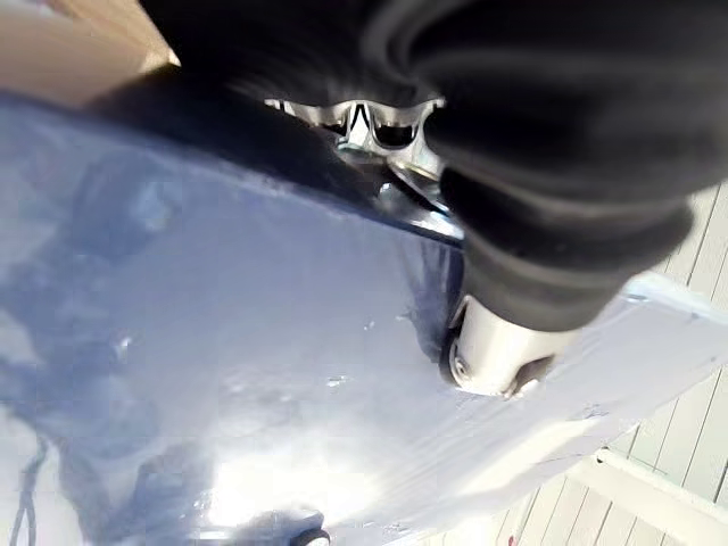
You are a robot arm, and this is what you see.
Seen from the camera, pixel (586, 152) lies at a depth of 2 inches.
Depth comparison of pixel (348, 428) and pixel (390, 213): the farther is pixel (348, 428).
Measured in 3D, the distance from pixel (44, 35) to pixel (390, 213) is 3 inches.
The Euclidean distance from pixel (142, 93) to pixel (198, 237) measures 1 inch.
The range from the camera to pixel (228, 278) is 3 inches.
